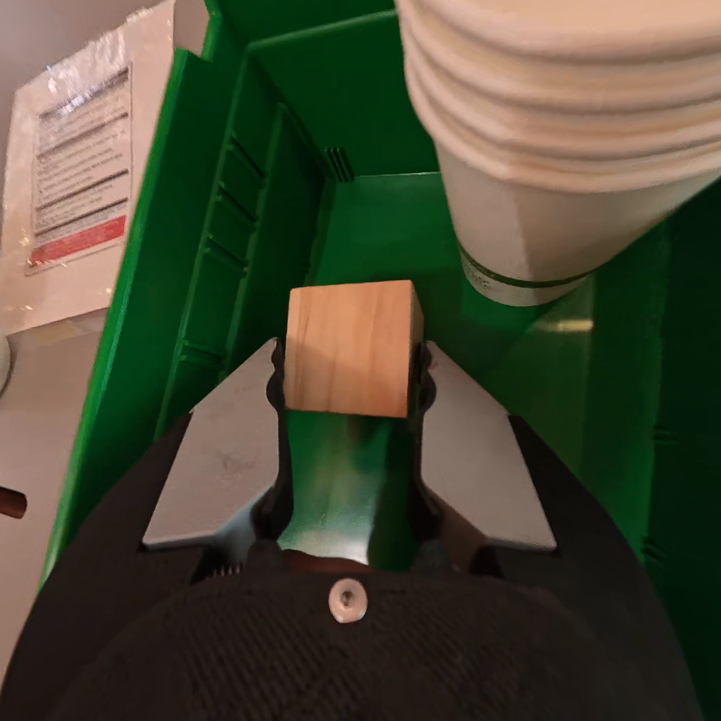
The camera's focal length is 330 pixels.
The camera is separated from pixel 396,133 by 178 millimeters.
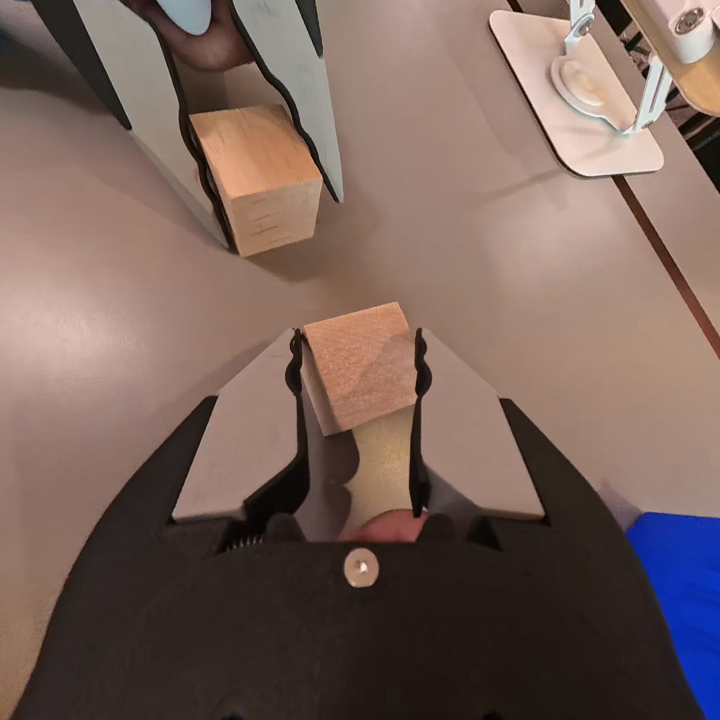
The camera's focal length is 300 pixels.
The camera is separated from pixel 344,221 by 219 millimeters.
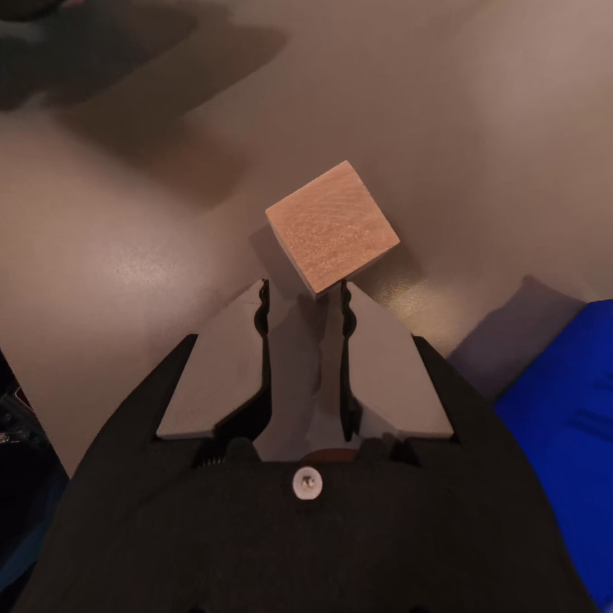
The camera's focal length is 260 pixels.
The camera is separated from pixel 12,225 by 184 millimeters.
